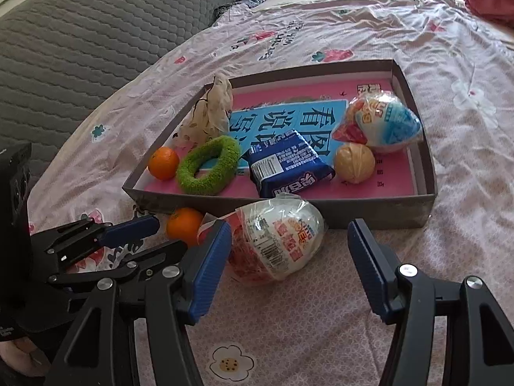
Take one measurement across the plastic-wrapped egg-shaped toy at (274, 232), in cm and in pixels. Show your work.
True span ~ 4.8 cm
Opposite edges: (264, 199), (287, 276)
Apparent span = sqrt((287 - 264)**2 + (276 - 199)**2) = 80 px
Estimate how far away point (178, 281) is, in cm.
7.0
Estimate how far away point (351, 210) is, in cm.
15.3
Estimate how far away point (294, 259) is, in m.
0.127
